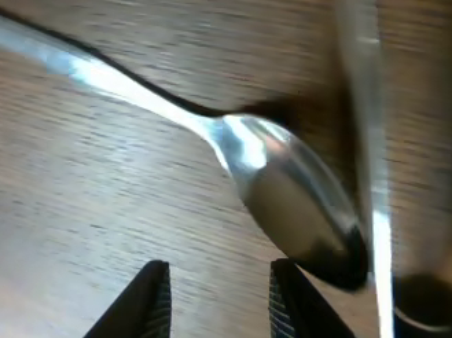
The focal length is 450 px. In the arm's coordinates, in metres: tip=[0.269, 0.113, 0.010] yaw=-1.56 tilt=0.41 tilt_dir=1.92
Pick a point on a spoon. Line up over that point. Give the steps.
Spoon: at (291, 191)
Going straight down, the gripper lands at: (250, 220)
Offset right in the image ≈ 0.009 m
Offset up in the image ≈ 0.014 m
Image right, in the arm's axes = (cos(yaw), sin(yaw)) = (cos(-1.56), sin(-1.56)) = (0.011, -1.000)
Image up, in the arm's axes = (-sin(yaw), cos(yaw)) = (1.000, 0.011)
Move = offset right × image right + offset up × image up = 0.009 × (0.011, -1.000) + 0.014 × (1.000, 0.011) = (0.014, -0.009) m
New position = tip + move = (0.269, 0.113) + (0.014, -0.009) = (0.283, 0.104) m
Distance to move = √(0.014² + (-0.009)²) = 0.017 m
Lined up already (within 0.02 m)? 0.017 < 0.02, so yes
